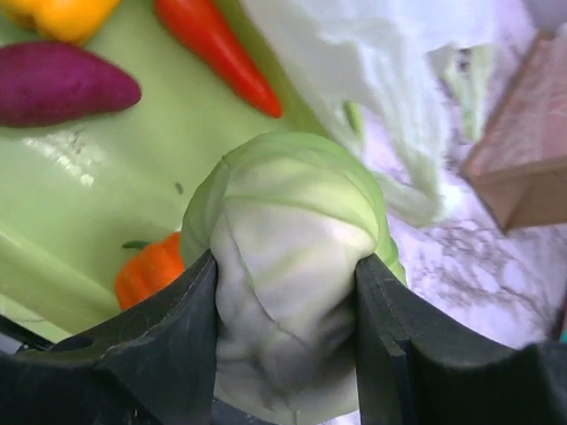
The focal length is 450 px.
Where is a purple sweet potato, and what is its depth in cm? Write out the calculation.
Position in the image: (44, 86)
Opposite edges: (44, 42), (44, 125)
Span in pixels = 125 - 42 = 83 px
Actual span ~ 5.2 cm
Distance from the camera = focal length * actual span / span in pixels = 450 * 5.2 / 83 = 28.2 cm
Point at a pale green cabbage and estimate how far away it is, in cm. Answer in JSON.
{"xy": [289, 235], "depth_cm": 12.1}
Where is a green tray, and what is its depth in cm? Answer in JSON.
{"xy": [16, 201], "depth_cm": 30.4}
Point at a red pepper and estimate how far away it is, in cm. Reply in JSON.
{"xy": [214, 35], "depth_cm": 35.8}
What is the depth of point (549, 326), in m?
0.728
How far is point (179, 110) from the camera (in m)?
0.372
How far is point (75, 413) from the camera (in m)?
0.053
